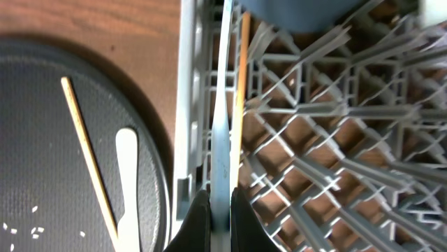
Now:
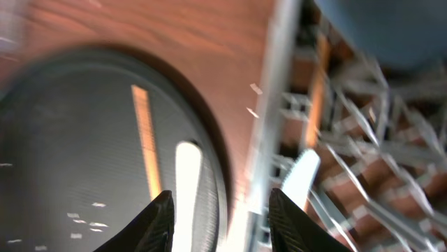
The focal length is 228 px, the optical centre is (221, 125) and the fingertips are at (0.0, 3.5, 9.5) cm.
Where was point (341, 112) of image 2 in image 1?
[262, 80]
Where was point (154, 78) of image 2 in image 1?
[80, 67]
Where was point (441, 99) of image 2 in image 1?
[343, 61]
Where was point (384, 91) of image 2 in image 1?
[295, 56]
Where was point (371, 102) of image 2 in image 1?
[286, 68]
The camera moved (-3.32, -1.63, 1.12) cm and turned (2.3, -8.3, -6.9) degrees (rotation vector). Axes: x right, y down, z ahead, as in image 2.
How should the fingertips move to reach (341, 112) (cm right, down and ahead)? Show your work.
Match in image 1: (262, 80)
Lens distortion: small
Without the rotation = (262, 80) rotated by (-2.3, 8.3, 6.9) degrees = (302, 95)
Parallax in x = 302 - 341 = -39 px
Pixels from centre = 302 - 221 = 81 px
Depth = (focal length · move right - pixels from centre · move ahead) / parallax = (228 · (-3.32) - 81 · 1.12) / (-39) = (-756.96 - 90.72) / (-39) = -847.68 / (-39) = 21.7 cm
Right of the camera = (x - centre x) · depth / focal length = (341 - 221) · 21.7 / 228 = 11.4 cm
Down from the camera = (y - centre y) · depth / focal length = (112 - 125) · 21.7 / 228 = -1.2 cm
From the fingertips = (right, down, depth) - fingertips = (11.4, -1.2, 21.7) - (0.0, 3.5, 9.5) = (11.4, -4.7, 12.2) cm
Would the fingertips close on that exact spot? no
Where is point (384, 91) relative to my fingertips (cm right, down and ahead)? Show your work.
Match in image 1: (295, 56)
Lens distortion: small
Without the rotation = (295, 56) rotated by (-2.3, 8.3, 6.9) degrees = (340, 74)
Parallax in x = 340 - 384 = -44 px
Pixels from centre = 340 - 221 = 119 px
Depth = (focal length · move right - pixels from centre · move ahead) / parallax = (228 · (-3.32) - 119 · 1.12) / (-44) = (-756.96 - 133.28) / (-44) = -890.24 / (-44) = 20.2 cm
Right of the camera ≈ 14.7 cm
Down from the camera ≈ -3.0 cm
From the fingertips = (right, down, depth) - fingertips = (14.7, -3.0, 20.2) - (0.0, 3.5, 9.5) = (14.7, -6.5, 10.7) cm
Would the fingertips close on that exact spot? no
